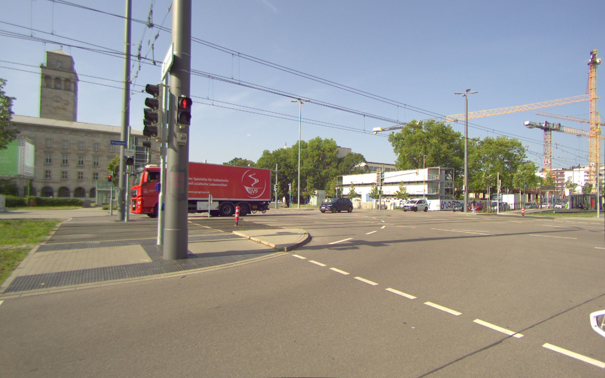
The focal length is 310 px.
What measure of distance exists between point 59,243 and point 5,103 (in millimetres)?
10459

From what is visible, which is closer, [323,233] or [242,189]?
[323,233]

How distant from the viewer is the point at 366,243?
8.68 meters

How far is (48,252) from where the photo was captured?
6.56m

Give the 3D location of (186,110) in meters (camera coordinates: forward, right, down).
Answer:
(6.32, -2.41, -1.59)

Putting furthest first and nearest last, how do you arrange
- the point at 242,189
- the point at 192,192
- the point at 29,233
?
the point at 242,189, the point at 192,192, the point at 29,233

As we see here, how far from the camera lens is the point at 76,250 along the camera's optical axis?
22.3 ft

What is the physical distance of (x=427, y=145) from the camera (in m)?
75.5

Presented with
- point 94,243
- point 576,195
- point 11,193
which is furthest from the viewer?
point 576,195

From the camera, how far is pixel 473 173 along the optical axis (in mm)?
79123

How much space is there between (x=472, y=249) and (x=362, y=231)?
3.82m

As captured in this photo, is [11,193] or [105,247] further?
[11,193]

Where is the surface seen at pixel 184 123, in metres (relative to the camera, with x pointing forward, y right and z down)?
(6.43, -2.50, -1.36)

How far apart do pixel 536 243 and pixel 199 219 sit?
1380 cm

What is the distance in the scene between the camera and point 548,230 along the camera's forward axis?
13.4m

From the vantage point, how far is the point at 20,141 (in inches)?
1548

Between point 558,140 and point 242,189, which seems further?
point 558,140

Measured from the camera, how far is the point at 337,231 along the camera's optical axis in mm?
11094

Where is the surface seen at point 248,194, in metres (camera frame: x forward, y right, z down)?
(24.14, -4.39, 0.24)

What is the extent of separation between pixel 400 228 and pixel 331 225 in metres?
3.00

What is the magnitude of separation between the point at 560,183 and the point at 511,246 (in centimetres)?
6492

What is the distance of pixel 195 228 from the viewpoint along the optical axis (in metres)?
11.4

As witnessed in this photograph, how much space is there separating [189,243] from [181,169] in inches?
93.0
